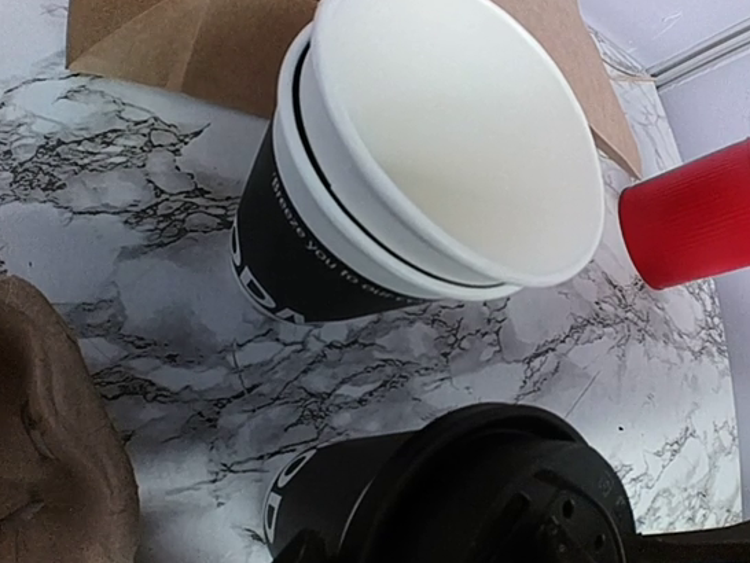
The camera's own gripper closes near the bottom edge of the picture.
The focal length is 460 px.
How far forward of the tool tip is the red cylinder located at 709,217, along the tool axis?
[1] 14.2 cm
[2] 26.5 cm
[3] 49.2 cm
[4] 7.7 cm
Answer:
[2] 26.5 cm
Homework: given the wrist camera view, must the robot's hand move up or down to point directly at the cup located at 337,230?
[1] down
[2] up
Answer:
[2] up
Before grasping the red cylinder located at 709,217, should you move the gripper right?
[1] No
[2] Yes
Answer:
[2] Yes
